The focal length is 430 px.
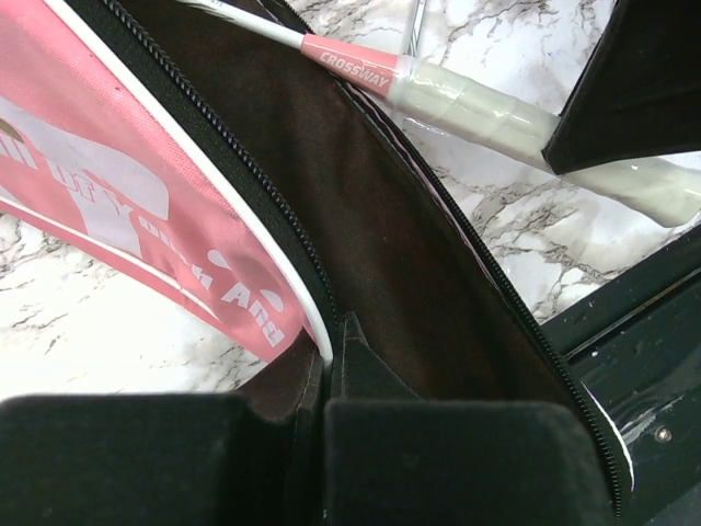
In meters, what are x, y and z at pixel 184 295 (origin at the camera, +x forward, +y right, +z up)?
(0.240, -0.095, -0.015)

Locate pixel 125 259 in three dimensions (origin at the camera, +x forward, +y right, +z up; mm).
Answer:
(237, -127, 5)

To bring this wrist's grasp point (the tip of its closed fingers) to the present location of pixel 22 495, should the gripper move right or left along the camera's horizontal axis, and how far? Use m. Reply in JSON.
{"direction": "left", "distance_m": 0.017}

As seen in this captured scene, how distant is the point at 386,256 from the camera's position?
0.852 feet

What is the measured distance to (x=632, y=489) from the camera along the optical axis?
0.953 ft

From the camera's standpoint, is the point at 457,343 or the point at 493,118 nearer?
the point at 493,118

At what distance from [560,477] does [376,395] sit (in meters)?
0.051

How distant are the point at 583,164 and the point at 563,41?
0.502 ft

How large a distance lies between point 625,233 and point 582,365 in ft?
0.316

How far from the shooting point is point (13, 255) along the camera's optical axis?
0.790 feet

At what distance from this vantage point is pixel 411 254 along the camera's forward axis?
0.855 ft

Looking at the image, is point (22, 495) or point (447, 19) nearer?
point (22, 495)

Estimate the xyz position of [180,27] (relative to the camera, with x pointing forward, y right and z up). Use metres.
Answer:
(0.234, -0.096, 0.132)

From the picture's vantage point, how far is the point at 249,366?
0.852 feet

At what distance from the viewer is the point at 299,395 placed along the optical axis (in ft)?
0.260

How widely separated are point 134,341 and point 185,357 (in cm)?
3.1

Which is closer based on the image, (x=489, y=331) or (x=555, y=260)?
(x=489, y=331)

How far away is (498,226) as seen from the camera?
283mm

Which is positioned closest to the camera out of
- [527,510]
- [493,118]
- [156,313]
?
[527,510]

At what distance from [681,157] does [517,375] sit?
197mm

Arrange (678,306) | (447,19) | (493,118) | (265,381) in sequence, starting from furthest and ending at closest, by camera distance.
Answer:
(678,306), (447,19), (493,118), (265,381)

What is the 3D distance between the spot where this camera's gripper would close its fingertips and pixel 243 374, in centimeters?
13.3

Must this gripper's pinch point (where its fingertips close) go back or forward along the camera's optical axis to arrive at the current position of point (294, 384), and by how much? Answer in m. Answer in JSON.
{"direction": "back", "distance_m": 0.064}

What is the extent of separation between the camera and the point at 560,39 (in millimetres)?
289

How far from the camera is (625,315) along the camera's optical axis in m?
0.299

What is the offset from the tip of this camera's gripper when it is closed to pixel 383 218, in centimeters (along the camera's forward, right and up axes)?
(11.0, 2.5, 4.9)

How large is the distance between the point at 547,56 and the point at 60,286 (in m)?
0.340
